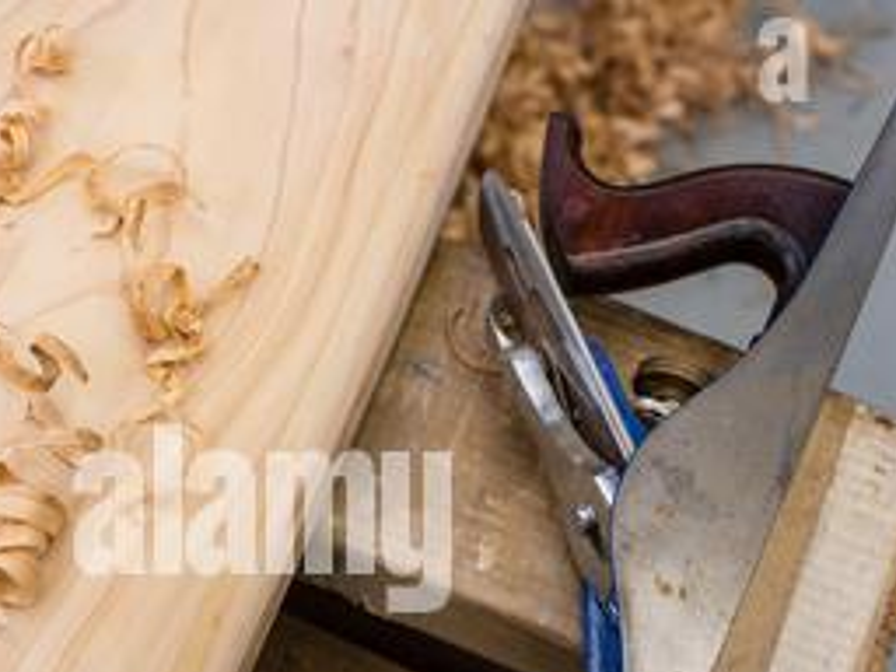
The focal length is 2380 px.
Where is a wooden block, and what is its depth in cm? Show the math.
Pixel: (789, 603)
Endpoints: (376, 400), (894, 638)
Size in pixels = √((894 - 376)² + (638 - 400)²) = 570 px
Actual size ≈ 19.0 cm
Depth = focal length × actual size / size in pixels = 2380 × 19.0 / 570 = 79.3 cm
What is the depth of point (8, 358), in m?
0.787
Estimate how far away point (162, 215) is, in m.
0.811
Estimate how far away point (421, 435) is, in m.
0.817
